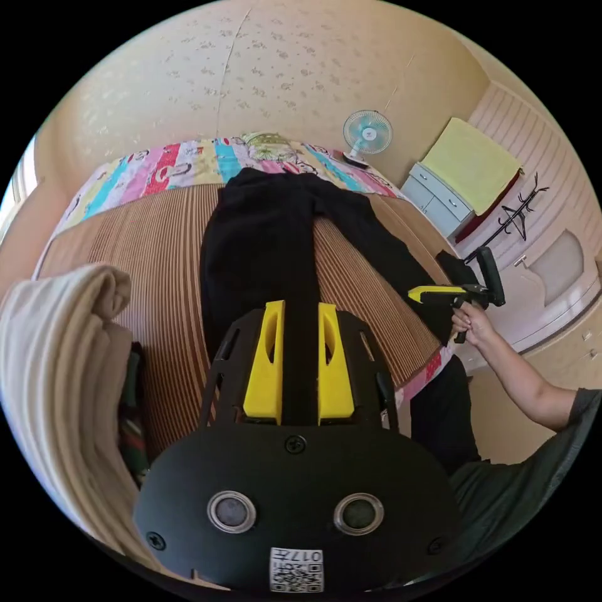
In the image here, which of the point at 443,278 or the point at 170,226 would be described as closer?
the point at 170,226

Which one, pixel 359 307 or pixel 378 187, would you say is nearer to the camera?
pixel 359 307

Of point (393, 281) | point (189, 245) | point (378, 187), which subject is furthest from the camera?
point (378, 187)

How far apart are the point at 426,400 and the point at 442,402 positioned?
0.268 feet

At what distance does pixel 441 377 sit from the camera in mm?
647

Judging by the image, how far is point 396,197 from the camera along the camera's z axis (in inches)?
50.94

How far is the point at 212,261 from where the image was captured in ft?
1.676

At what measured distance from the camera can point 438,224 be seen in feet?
6.664

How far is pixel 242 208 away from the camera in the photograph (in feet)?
2.195

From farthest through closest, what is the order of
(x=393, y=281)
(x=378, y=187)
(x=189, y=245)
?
(x=378, y=187) → (x=393, y=281) → (x=189, y=245)

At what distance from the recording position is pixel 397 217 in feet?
3.578

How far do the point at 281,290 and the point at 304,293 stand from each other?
2.96 inches

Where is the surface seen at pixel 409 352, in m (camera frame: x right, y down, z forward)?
(0.404, 0.166, 0.583)

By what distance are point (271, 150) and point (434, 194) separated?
2419 mm

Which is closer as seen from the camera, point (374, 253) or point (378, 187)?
point (374, 253)

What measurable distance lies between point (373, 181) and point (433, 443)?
1980mm

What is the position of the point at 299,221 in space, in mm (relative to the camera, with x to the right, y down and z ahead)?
(-14, -374, 715)

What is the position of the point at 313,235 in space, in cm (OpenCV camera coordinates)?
(4.5, -30.7, 71.3)

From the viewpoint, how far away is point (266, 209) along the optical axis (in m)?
0.709

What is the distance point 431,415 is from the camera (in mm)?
576

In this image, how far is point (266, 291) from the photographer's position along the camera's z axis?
0.530 m

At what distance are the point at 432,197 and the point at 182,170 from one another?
3083mm

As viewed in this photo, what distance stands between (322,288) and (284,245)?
0.712ft
